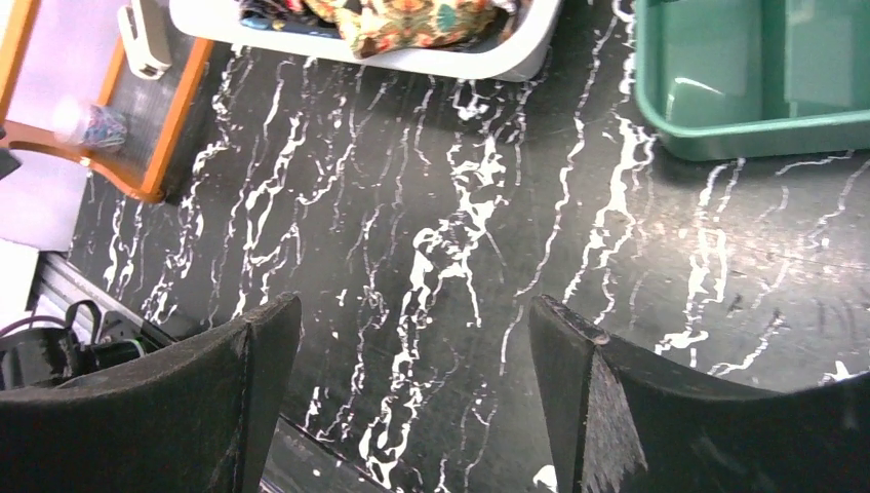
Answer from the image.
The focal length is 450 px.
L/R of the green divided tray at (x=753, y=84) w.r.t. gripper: right
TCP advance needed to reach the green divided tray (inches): 6
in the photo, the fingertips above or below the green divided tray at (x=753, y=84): below
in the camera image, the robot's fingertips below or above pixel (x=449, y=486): above
